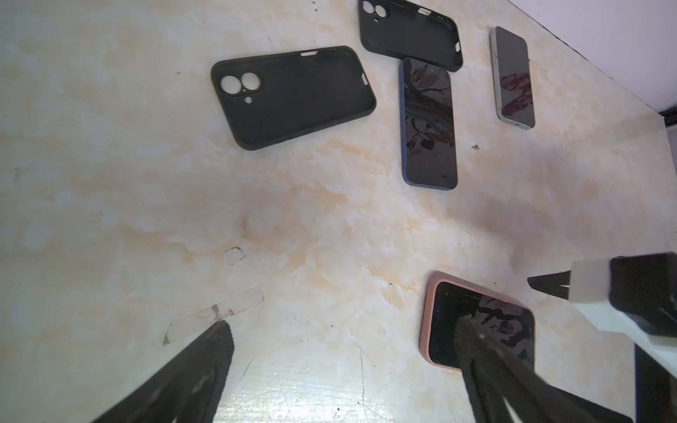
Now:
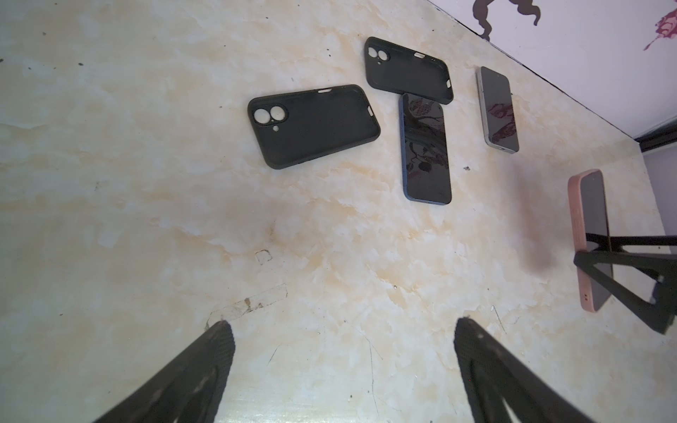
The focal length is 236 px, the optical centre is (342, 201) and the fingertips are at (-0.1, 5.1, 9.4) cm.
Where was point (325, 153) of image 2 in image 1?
[309, 130]
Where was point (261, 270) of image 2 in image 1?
[232, 271]
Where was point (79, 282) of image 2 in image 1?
out of view
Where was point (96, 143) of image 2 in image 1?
[15, 119]
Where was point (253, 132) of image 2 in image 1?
[220, 104]
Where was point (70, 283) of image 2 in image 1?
out of view
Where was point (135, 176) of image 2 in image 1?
[68, 160]
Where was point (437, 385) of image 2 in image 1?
[435, 391]
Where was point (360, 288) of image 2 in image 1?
[350, 288]
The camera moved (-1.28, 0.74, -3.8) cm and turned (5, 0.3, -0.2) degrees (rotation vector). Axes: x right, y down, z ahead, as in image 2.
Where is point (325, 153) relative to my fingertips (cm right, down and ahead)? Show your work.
Match in image 1: (309, 130)
Lens distortion: small
Corrected for the turn = (309, 130) rotated by (-5, -0.3, 0.2) degrees = (309, 152)
Shift in x = 309 − 325 = -16 px
Pixels from centre = 309 − 342 = -33 px
Depth = (focal length × move right − pixels from centre × move ahead) ÷ shift = (236 × (-1.28) − (-33) × (-3.8)) ÷ (-16) = (-302.08 − 125.4) ÷ (-16) = -427.48 ÷ (-16) = 26.7 cm
Right of the camera ≈ -1.9 cm
Down from the camera ≈ -5.1 cm
Offset = (right, down, depth) − fingertips = (-1.9, -5.1, 26.7) − (-0.1, 5.1, 9.4) = (-1.8, -10.2, 17.3) cm
Between the fingers? no
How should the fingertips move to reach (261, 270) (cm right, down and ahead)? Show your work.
Match in image 1: (232, 271)
Lens distortion: small
Corrected for the turn = (232, 271) rotated by (-5, -0.3, 0.2) degrees = (227, 294)
Shift in x = 227 − 261 = -34 px
Pixels from centre = 227 − 342 = -115 px
Depth = (focal length × move right − pixels from centre × move ahead) ÷ shift = (236 × (-1.28) − (-115) × (-3.8)) ÷ (-34) = (-302.08 − 437) ÷ (-34) = -739.08 ÷ (-34) = 21.7 cm
Right of the camera ≈ -7.5 cm
Down from the camera ≈ 5.9 cm
Offset = (right, down, depth) − fingertips = (-7.5, 5.9, 21.7) − (-0.1, 5.1, 9.4) = (-7.4, 0.8, 12.3) cm
Between the fingers? no
